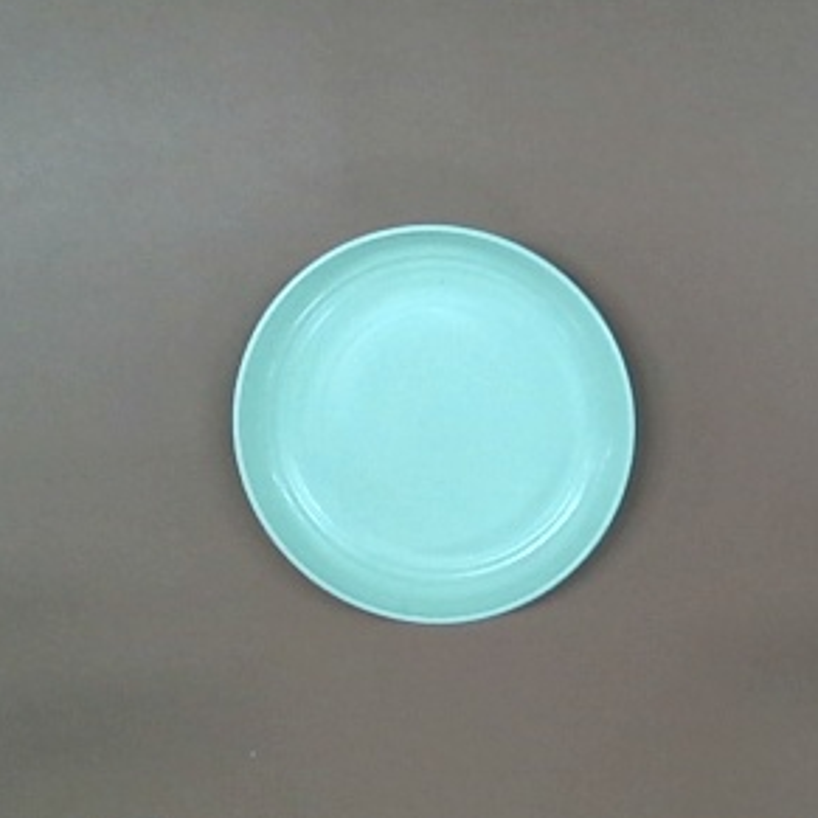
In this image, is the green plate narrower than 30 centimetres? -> Yes
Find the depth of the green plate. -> About 55.6 centimetres
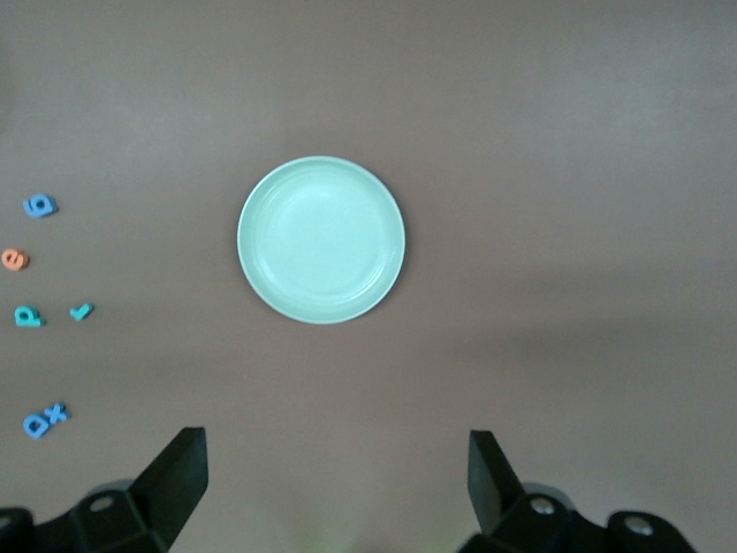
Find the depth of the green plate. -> About 54.6 centimetres
